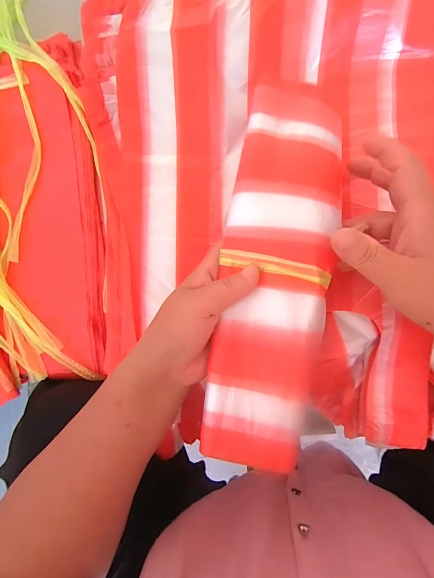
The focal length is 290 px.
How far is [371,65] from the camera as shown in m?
0.28

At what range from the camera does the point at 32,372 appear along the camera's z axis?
1.237 feet

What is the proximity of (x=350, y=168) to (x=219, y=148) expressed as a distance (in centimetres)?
13.3

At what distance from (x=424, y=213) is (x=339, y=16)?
0.21 meters

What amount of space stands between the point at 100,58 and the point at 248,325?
310 millimetres

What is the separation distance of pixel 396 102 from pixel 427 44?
5.1 cm

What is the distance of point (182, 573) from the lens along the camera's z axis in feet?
0.77

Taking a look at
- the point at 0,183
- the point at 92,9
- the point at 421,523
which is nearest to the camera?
the point at 421,523

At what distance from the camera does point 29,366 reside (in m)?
0.38

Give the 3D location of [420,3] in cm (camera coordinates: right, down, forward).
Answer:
(18.3, -25.7, 26.0)

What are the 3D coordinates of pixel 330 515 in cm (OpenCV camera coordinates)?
(11.2, 22.4, 28.5)

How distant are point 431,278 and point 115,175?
0.30m

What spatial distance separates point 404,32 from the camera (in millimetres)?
269

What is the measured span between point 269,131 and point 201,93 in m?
0.11

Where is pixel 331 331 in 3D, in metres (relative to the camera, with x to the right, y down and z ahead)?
(0.114, 0.042, 0.286)

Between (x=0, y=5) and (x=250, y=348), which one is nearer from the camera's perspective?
(x=250, y=348)

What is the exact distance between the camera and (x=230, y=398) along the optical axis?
0.751ft

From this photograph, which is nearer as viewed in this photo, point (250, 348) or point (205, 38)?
point (250, 348)

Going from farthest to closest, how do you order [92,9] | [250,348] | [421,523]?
[92,9], [421,523], [250,348]

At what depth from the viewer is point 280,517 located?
11.37 inches

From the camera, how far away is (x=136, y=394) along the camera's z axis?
232 millimetres

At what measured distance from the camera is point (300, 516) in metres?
0.29

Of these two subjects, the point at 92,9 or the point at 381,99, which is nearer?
the point at 381,99
